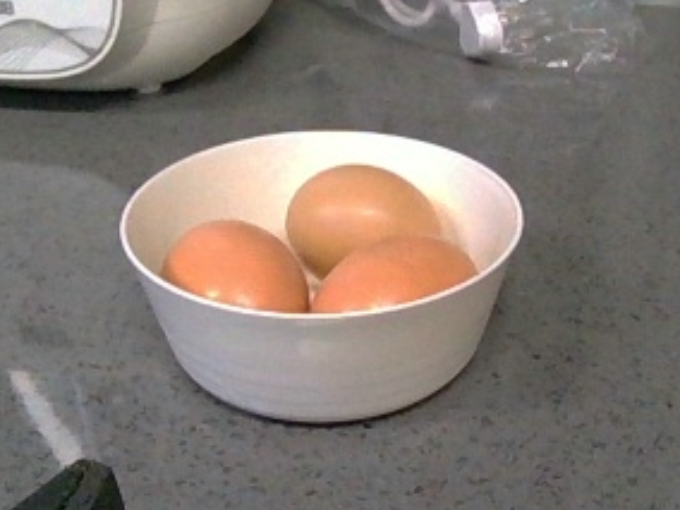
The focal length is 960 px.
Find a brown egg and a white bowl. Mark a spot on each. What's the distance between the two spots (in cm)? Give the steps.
Brown egg: pixel (228, 259), depth ≈ 27.1 cm
White bowl: pixel (293, 367), depth ≈ 24.9 cm
Offset in the image plane ≈ 3.5 cm
Depth offset = 27.1 - 24.9 = 2.2 cm
Total distance = √(offset in the image plane² + depth offset²) = √(3.5² + 2.2²) = 4.1 cm
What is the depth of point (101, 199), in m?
0.394
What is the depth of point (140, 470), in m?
0.256
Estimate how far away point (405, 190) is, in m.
0.313
